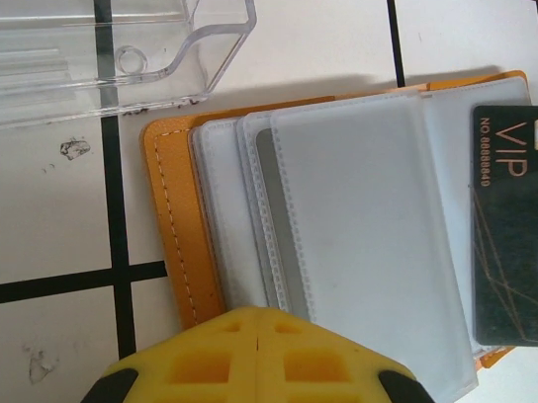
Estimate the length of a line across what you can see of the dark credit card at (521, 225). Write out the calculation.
Actual size ≈ 8.4 cm
Opposite edges: (521, 106), (521, 346)
Size in pixels = 346 - 106 = 240 px
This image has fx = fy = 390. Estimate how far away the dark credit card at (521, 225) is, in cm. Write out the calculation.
Depth = focal length * actual size / size in pixels = 390 * 8.4 / 240 = 13.7 cm
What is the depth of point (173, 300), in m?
0.096
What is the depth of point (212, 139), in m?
0.093
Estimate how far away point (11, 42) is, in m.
0.085
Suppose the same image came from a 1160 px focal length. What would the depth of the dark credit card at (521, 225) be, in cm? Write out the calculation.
Depth = focal length * actual size / size in pixels = 1160 * 8.4 / 240 = 40.6 cm
